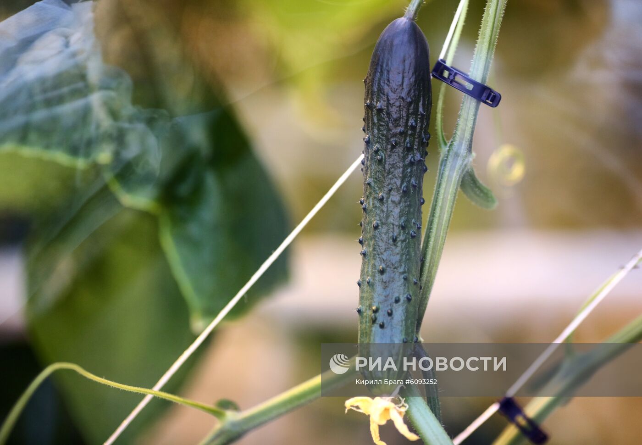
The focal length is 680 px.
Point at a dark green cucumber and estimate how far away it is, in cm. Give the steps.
Pixel: (393, 184)
Edge pixels: (385, 341), (403, 17)
Size in pixels = √((403 − 385)² + (341 − 17)²) = 324 px
Real size ≈ 12.6 cm
Depth = focal length × real size ÷ size in pixels = 680 × 12.6 ÷ 324 = 26.4 cm
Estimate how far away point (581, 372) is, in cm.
36.9
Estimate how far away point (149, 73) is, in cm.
38.4
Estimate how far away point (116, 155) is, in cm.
38.2
